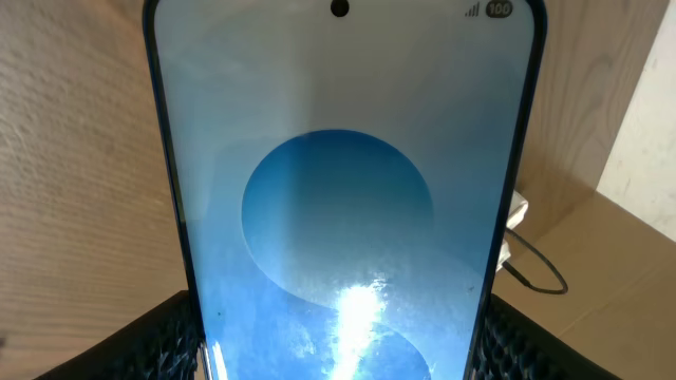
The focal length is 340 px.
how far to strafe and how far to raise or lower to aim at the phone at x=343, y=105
Right: 0.2 cm / up: 5.7 cm
